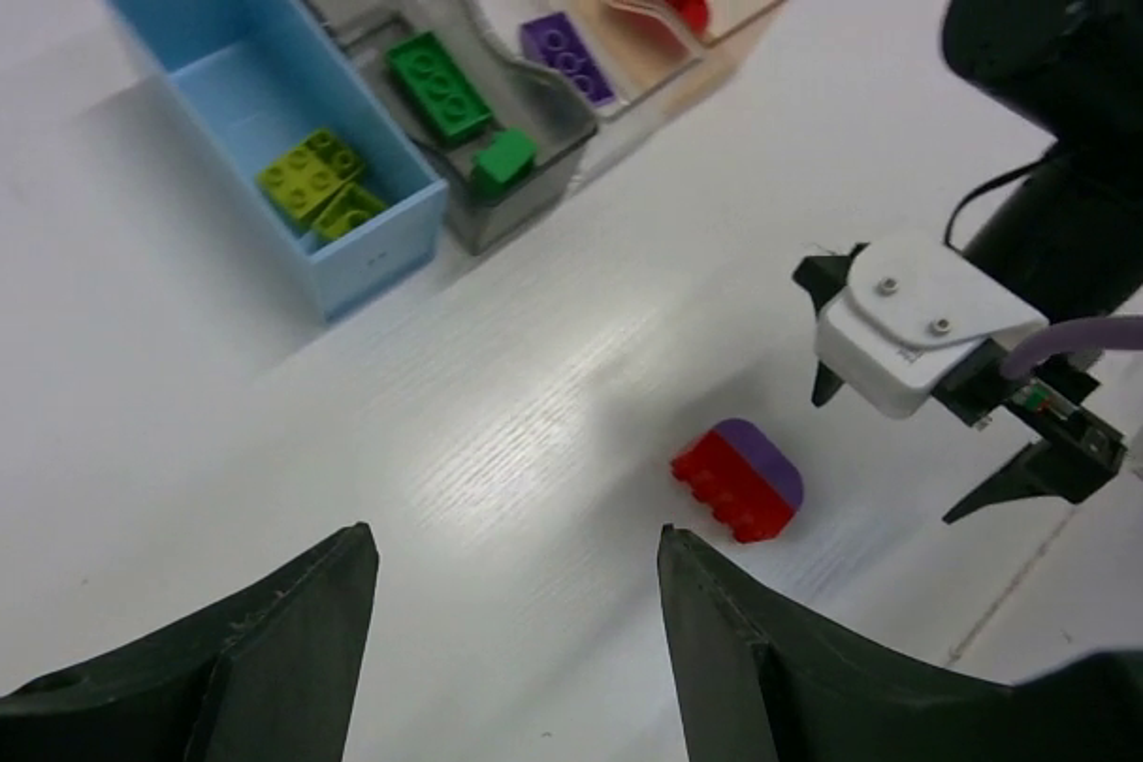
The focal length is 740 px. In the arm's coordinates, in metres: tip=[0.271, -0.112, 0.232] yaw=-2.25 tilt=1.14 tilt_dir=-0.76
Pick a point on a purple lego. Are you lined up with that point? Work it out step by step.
Purple lego: pixel (567, 53)
Where the gripper would land if it went straight down: (451, 610)
Offset right in the image ~ 0.057 m
Offset up in the image ~ 0.317 m
Image right, in the arm's axes = (cos(yaw), sin(yaw)) = (cos(-2.25), sin(-2.25)) = (-0.628, -0.778)
Image up, in the arm's axes = (-sin(yaw), cos(yaw)) = (0.778, -0.628)
Move = offset right * image right + offset up * image up = 0.057 * (-0.628, -0.778) + 0.317 * (0.778, -0.628) = (0.211, -0.243) m
Goal = tip + move = (0.271, -0.112) + (0.211, -0.243) = (0.482, -0.355) m
Distance to move = sqrt(0.211**2 + (-0.243)**2) = 0.322 m
Lined up (within 0.02 m)? 0.322 >= 0.02, so no
